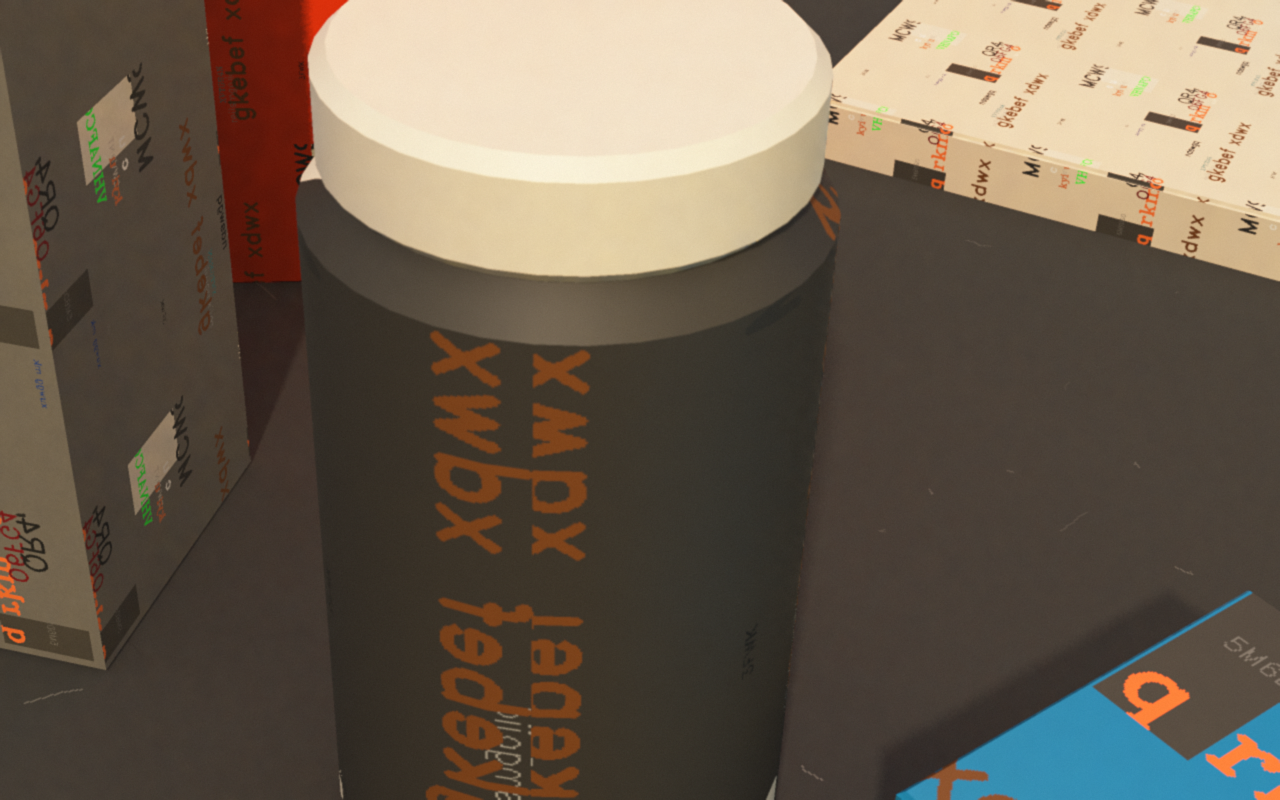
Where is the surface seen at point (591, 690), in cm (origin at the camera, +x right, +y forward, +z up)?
(-0.6, 23.1, -3.5)

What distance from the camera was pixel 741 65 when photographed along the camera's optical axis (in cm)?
21.3

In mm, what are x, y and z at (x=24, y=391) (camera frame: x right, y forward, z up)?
(-93, 289, 1)

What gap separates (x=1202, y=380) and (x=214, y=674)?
21.3cm

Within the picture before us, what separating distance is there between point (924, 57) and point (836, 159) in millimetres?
40

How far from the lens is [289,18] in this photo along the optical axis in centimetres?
38.6

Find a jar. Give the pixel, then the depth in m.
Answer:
[565, 388], 0.205 m

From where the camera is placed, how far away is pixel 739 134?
0.655ft

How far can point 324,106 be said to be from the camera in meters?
0.206

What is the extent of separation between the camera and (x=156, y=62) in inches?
11.84

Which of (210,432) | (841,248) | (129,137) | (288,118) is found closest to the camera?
(129,137)

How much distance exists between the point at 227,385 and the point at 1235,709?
18.8cm

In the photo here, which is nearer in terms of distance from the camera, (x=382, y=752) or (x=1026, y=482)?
(x=382, y=752)

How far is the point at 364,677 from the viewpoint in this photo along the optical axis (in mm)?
246

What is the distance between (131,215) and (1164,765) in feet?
0.573

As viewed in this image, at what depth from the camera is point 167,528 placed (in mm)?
335

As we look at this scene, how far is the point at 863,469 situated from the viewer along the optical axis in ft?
1.230

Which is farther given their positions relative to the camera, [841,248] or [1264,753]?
[841,248]
